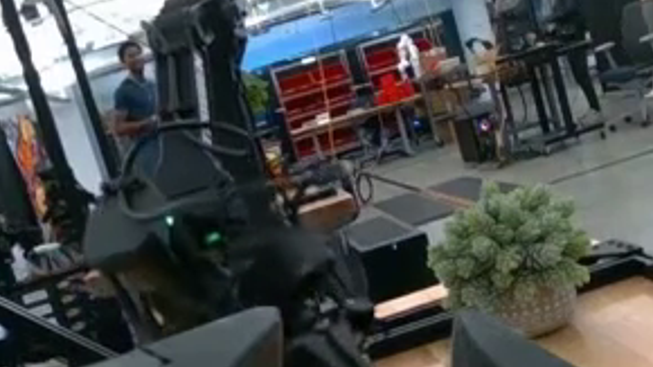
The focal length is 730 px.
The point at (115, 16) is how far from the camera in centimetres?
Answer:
509.8 cm.
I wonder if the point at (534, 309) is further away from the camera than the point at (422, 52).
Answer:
No.
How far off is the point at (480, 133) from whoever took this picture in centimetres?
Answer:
559.0 cm.
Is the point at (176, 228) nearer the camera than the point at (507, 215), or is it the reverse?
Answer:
The point at (176, 228).
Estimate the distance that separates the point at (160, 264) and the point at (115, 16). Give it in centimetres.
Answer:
497.5 cm.
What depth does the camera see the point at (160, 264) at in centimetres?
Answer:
48.4 cm.
